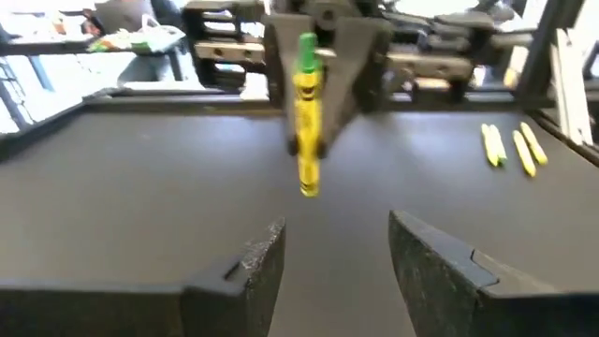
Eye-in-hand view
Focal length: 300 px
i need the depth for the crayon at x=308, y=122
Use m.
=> 0.13 meters
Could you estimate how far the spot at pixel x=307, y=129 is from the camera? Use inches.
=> 5 inches
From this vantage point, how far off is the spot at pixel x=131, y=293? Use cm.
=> 4 centimeters
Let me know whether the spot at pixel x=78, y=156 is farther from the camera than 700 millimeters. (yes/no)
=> no
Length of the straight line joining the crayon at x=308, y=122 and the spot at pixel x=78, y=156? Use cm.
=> 38 centimeters
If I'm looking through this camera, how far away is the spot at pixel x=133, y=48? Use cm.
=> 157 centimeters
